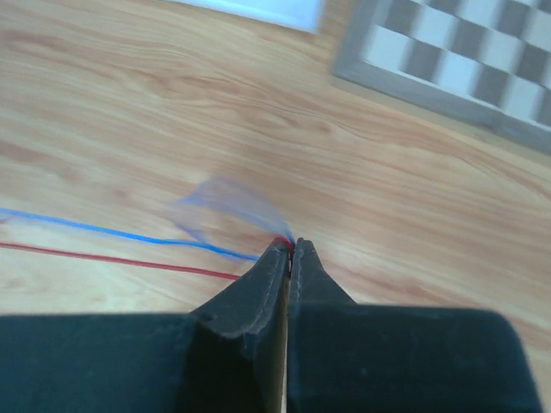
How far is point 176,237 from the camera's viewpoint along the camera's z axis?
32.3 cm

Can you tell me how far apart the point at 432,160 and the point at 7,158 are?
369mm

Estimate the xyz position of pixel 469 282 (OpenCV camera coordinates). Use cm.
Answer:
(16.9, 6.6, 30.9)

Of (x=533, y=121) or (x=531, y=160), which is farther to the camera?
(x=531, y=160)

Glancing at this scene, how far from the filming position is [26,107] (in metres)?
0.335

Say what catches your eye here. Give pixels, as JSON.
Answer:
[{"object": "red strand", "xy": [97, 256]}, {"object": "blue strand", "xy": [71, 225]}]

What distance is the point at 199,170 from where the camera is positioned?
0.325 meters

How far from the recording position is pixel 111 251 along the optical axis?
32.5cm

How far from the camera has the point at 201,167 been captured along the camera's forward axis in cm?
32.5

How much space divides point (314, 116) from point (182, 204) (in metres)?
0.137

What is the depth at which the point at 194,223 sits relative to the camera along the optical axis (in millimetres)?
323

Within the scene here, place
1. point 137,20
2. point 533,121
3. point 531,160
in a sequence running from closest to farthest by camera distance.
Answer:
1. point 533,121
2. point 531,160
3. point 137,20

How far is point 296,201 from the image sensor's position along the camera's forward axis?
0.320m

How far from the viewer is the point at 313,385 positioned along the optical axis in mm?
29

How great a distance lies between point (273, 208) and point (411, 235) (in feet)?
0.402

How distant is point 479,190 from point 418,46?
0.135 m

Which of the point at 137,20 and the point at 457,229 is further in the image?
the point at 137,20

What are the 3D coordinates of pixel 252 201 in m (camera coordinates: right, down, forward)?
(-0.019, -0.004, 0.321)
